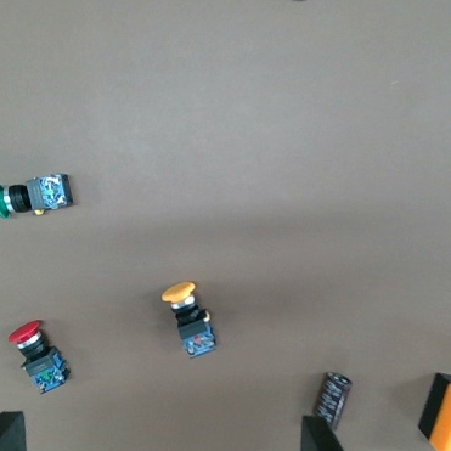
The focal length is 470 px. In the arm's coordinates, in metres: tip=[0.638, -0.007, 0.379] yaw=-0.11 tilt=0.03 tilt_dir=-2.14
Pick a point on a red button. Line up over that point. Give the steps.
Red button: at (29, 330)
Going straight down, the gripper lands at: (191, 259)
Gap right in the image ≈ -0.184 m
Gap up in the image ≈ -0.077 m
Image right, in the arm's axes = (cos(yaw), sin(yaw)) = (cos(-0.11), sin(-0.11)) = (0.994, -0.110)
Image up, in the arm's axes = (-sin(yaw), cos(yaw)) = (0.110, 0.994)
Move = gap right * image right + gap up * image up = -0.184 * (0.994, -0.110) + (-0.077) * (0.110, 0.994) = (-0.191, -0.056) m
Target = tip + move = (0.638, -0.007) + (-0.191, -0.056) = (0.447, -0.063) m
Length of the move = sqrt((-0.191)^2 + (-0.056)^2) = 0.199 m
Lined up before the move (within 0.02 m)? 0.199 >= 0.02, so no
